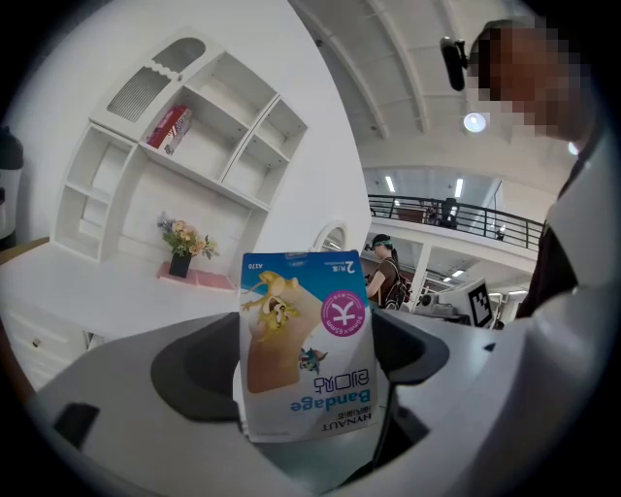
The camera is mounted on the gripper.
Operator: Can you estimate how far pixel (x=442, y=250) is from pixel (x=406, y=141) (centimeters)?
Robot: Estimated: 396 cm.
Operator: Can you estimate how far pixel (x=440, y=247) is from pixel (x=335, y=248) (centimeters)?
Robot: Estimated: 311 cm.
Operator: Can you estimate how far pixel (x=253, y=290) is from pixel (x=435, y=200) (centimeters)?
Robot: Estimated: 509 cm.
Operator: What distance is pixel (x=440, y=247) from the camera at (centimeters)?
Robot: About 290 cm.
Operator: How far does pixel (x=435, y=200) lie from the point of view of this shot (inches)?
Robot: Pixel (x=435, y=200) sits about 132 in away.
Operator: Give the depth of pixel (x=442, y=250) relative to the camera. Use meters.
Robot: I'd estimate 2.98 m.
